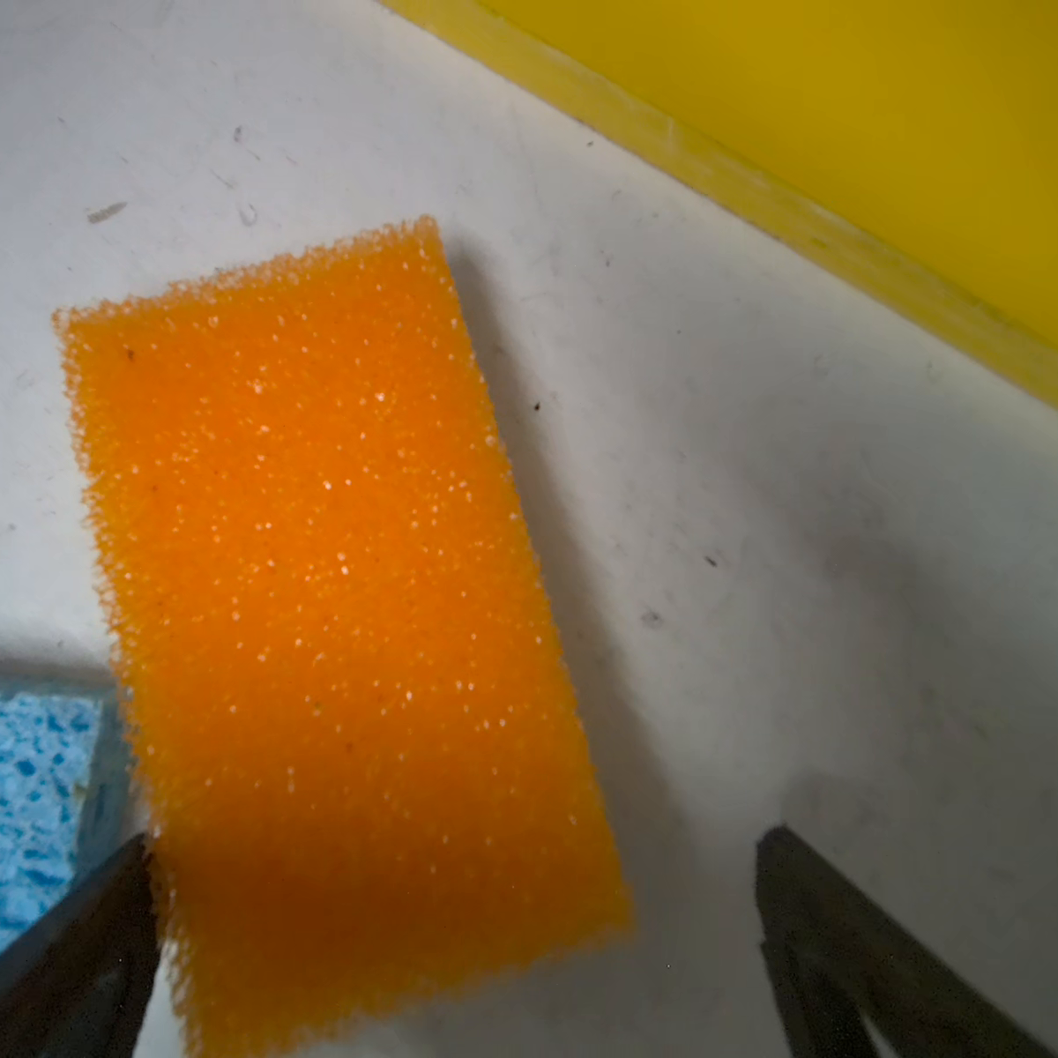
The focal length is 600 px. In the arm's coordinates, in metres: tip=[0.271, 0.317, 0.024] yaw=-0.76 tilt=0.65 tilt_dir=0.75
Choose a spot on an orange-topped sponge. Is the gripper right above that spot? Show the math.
Orange-topped sponge: at (385, 850)
Where the gripper would land: (456, 860)
Offset right in the picture ≈ -0.012 m
Offset up in the picture ≈ 0.002 m
Picture right, in the arm's axes = (cos(yaw), sin(yaw)) = (cos(-0.76), sin(-0.76)) = (0.725, -0.689)
Picture up, in the arm's axes = (-sin(yaw), cos(yaw)) = (0.689, 0.725)
Move = offset right × picture right + offset up × picture up = -0.012 × (0.725, -0.689) + 0.002 × (0.689, 0.725) = (-0.007, 0.010) m
New position = tip + move = (0.271, 0.317) + (-0.007, 0.010) = (0.264, 0.327) m
Distance to move = √((-0.007)² + 0.010²) = 0.012 m
Lined up (within 0.02 m)? 0.012 < 0.02, so yes
